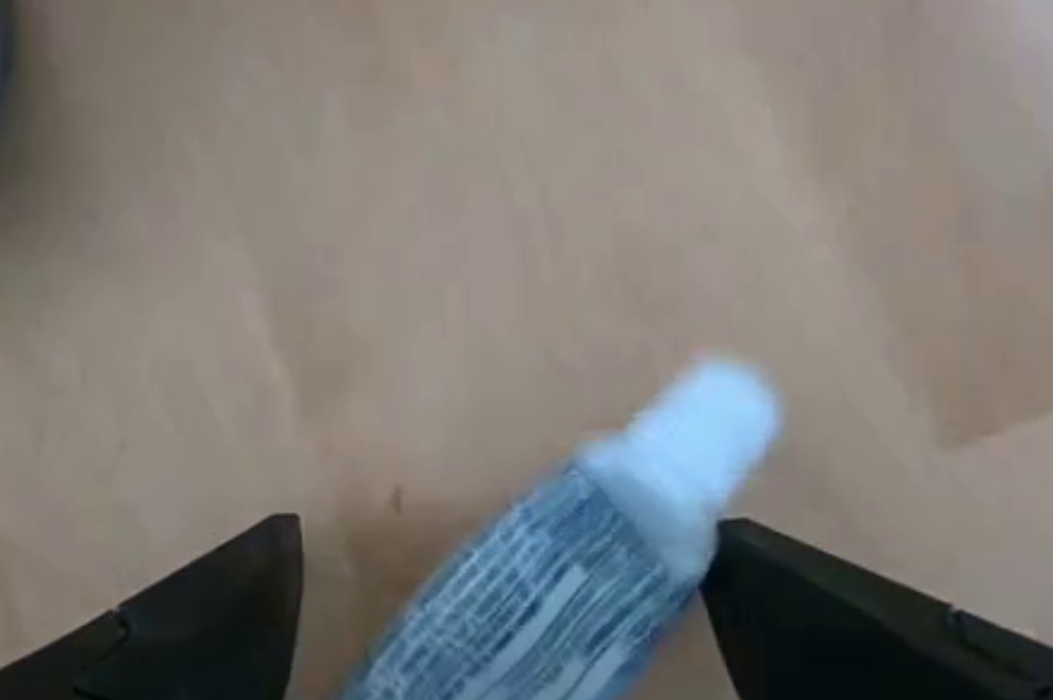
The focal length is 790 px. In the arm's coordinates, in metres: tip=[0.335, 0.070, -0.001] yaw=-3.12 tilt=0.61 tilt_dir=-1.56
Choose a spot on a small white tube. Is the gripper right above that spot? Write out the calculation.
Small white tube: at (540, 612)
Going straight down, the gripper lands at: (499, 549)
Gap right in the image ≈ 0.004 m
Gap up in the image ≈ -0.008 m
Image right, in the arm's axes = (cos(yaw), sin(yaw)) = (cos(-3.12), sin(-3.12)) = (-1.000, -0.022)
Image up, in the arm's axes = (-sin(yaw), cos(yaw)) = (0.022, -1.000)
Move = gap right * image right + gap up * image up = 0.004 * (-1.000, -0.022) + (-0.008) * (0.022, -1.000) = (-0.004, 0.008) m
New position = tip + move = (0.335, 0.070) + (-0.004, 0.008) = (0.331, 0.078) m
Length of the move = sqrt((-0.004)^2 + 0.008^2) = 0.009 m
Lined up (within 0.02 m)? 0.009 < 0.02, so yes
